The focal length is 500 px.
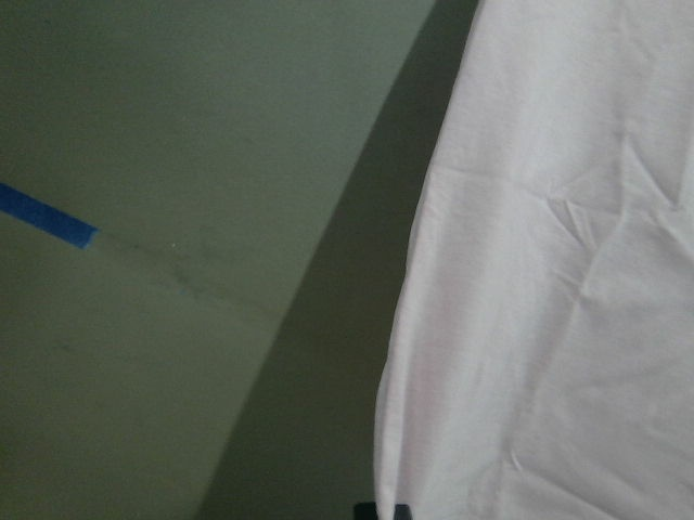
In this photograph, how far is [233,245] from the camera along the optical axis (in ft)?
0.670

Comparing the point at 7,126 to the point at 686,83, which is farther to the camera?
the point at 686,83

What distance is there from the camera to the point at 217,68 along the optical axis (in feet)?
0.658

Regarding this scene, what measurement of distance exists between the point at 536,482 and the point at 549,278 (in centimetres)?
8.8

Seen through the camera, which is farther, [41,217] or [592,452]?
[592,452]

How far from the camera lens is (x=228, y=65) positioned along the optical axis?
0.201 metres

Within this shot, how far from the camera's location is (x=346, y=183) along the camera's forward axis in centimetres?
20.7

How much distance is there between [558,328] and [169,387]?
0.165 meters

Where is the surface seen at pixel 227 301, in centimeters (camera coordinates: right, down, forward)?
(-4.9, 1.6, 20.5)

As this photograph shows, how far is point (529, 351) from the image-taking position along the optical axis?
0.214 m

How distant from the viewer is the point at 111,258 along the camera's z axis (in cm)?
20.1

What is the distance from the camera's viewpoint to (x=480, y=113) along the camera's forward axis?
0.208 meters

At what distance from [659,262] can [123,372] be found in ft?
0.754

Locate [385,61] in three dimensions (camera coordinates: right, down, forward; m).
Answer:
(0.015, -0.082, 0.206)

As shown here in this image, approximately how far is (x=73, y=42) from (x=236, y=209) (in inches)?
3.54

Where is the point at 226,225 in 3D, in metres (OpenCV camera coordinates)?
(-0.049, -0.015, 0.204)

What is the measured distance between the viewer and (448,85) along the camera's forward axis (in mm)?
208

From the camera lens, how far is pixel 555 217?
0.700 ft

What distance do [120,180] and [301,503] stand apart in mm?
152

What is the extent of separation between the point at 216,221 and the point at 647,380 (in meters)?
0.197
